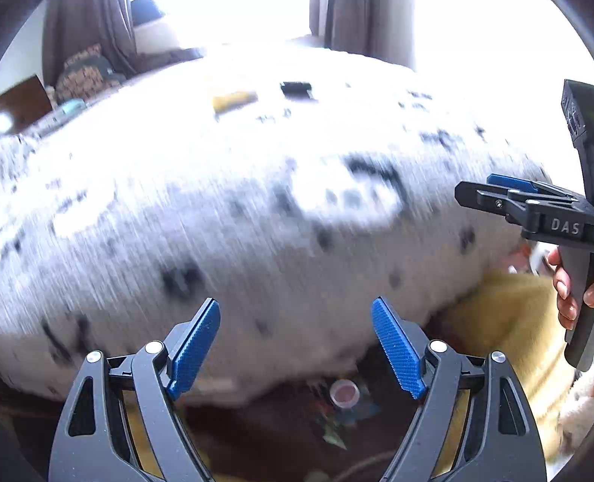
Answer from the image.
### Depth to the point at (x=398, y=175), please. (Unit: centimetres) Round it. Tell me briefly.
In this image, the depth of the point at (x=398, y=175) is roughly 18 cm.

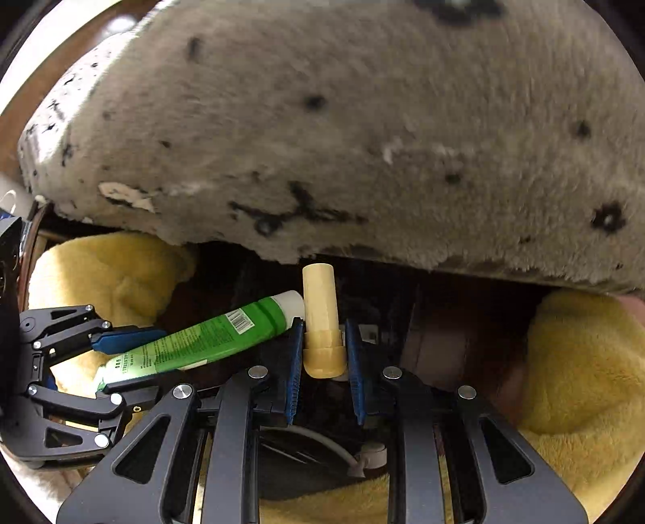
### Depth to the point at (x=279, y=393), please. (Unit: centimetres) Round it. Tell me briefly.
In this image, the depth of the point at (x=279, y=393) is roughly 7 cm.

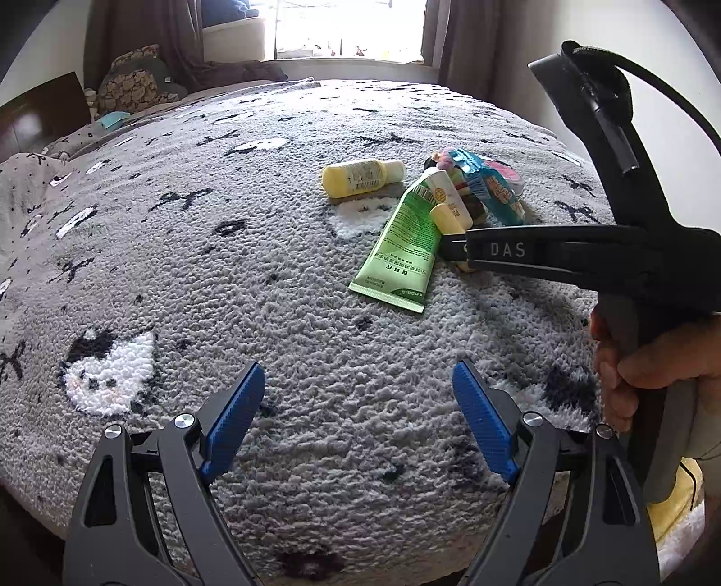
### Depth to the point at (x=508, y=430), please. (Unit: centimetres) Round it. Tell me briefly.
In this image, the depth of the point at (x=508, y=430) is roughly 7 cm.

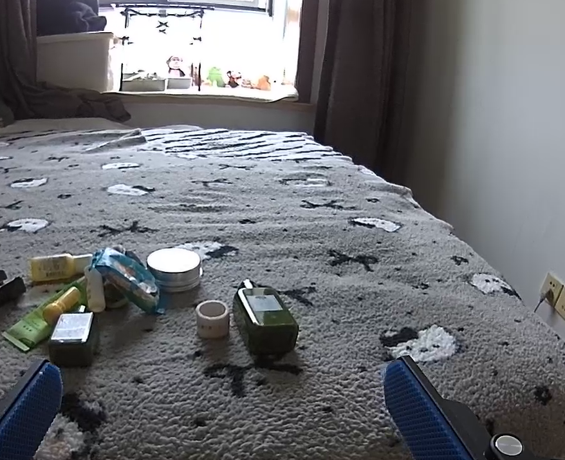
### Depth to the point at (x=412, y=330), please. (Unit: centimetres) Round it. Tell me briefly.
In this image, the depth of the point at (x=412, y=330) is roughly 43 cm.

